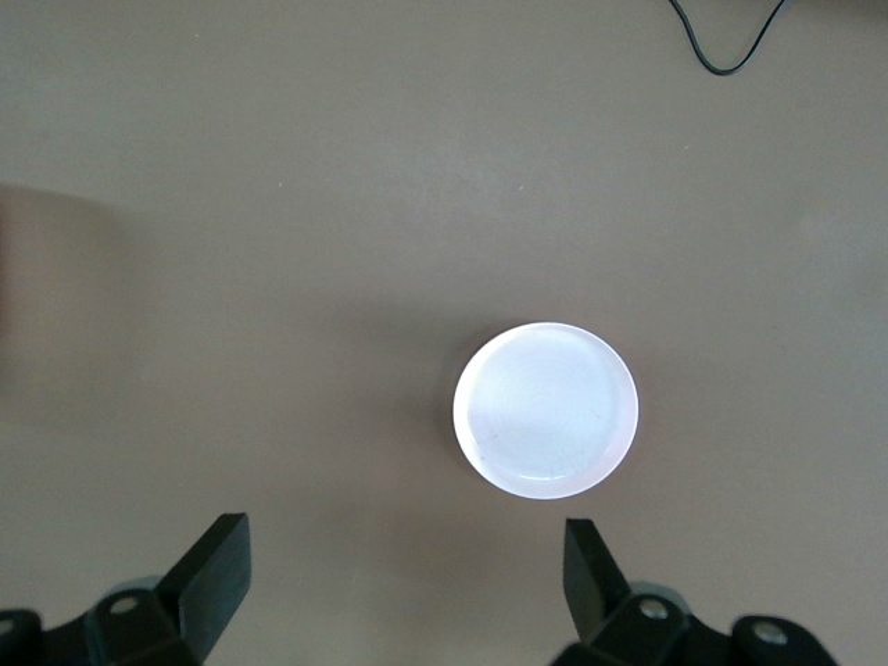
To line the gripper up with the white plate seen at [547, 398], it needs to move 12 cm right.
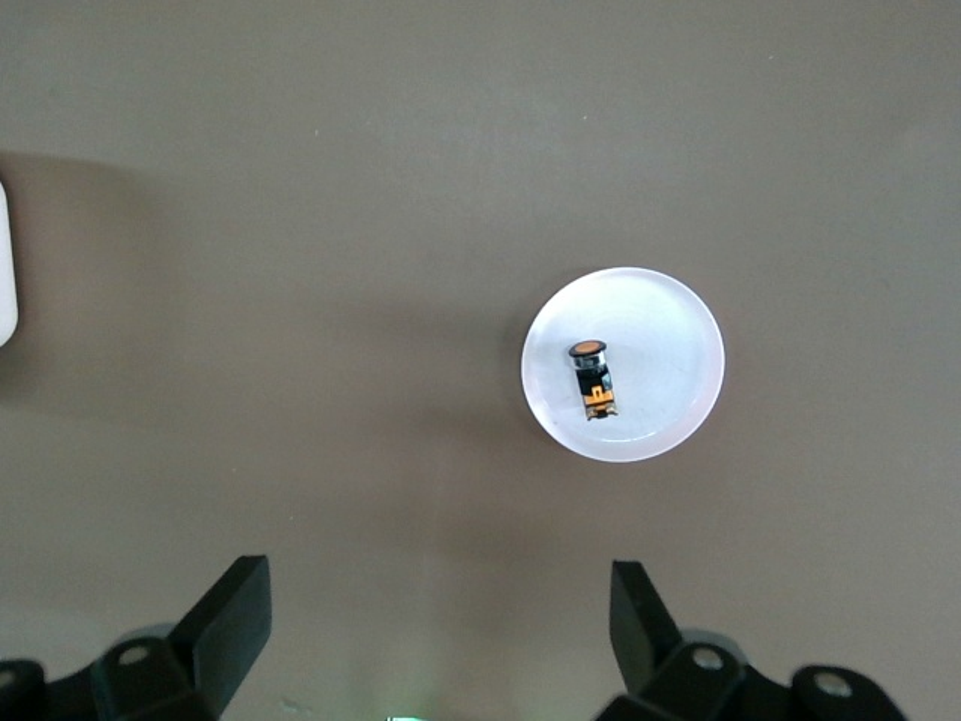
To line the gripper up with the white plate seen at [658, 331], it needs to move 18 cm right.
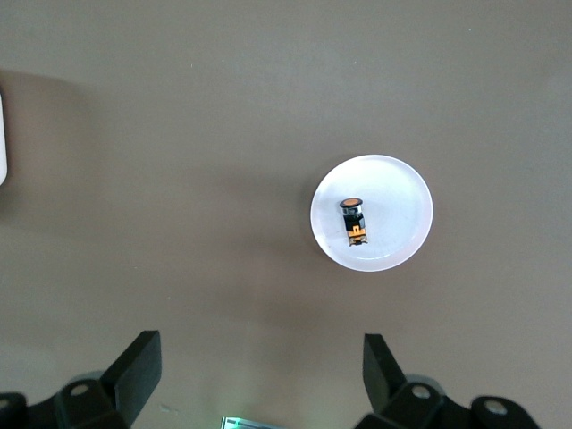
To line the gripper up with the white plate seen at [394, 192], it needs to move 18 cm right.
